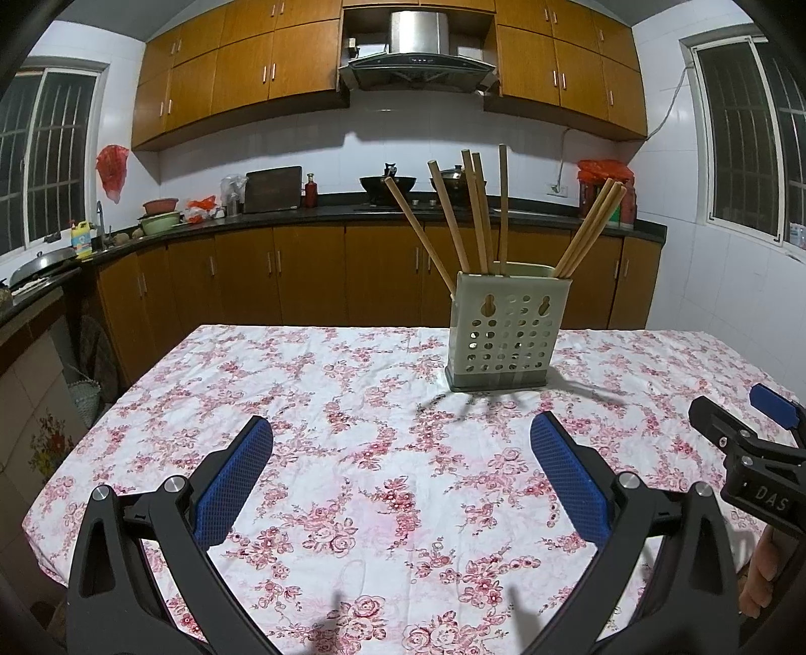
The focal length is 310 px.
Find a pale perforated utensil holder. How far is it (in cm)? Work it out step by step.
Pixel: (502, 351)
Edges: (501, 390), (514, 263)
Span in the image = sqrt((514 - 501)^2 + (390 - 263)^2) = 128 px
True span ≈ 15.8 cm
Depth = focal length * true span / span in the image = 310 * 15.8 / 128 = 38.3 cm
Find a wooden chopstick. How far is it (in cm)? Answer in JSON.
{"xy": [454, 228], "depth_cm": 27.4}
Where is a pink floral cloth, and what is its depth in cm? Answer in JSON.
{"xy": [404, 521], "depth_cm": 20.6}
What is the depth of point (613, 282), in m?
1.549
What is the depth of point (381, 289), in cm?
158.2
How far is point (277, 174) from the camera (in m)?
1.802
